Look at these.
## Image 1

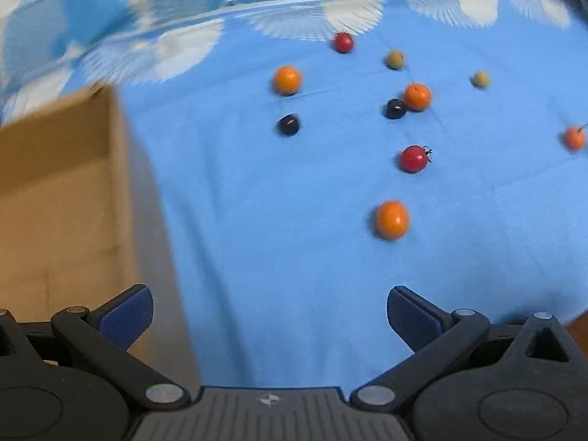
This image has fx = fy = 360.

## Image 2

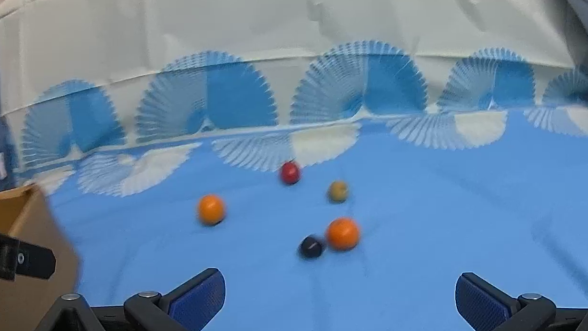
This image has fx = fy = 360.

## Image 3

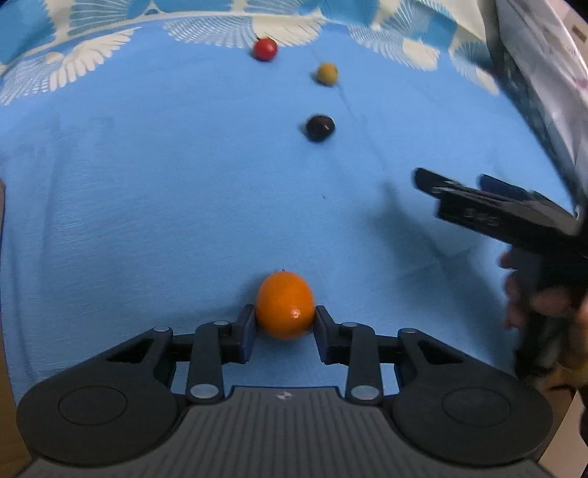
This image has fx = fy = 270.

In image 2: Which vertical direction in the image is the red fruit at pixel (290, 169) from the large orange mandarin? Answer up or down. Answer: up
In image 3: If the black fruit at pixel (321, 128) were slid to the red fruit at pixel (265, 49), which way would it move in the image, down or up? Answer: up
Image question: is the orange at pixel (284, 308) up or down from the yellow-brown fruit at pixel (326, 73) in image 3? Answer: down
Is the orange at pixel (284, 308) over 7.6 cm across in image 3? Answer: no
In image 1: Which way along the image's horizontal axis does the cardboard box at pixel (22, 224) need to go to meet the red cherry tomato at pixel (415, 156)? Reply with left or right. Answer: right
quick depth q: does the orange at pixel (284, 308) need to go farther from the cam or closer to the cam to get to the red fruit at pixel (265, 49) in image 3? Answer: farther
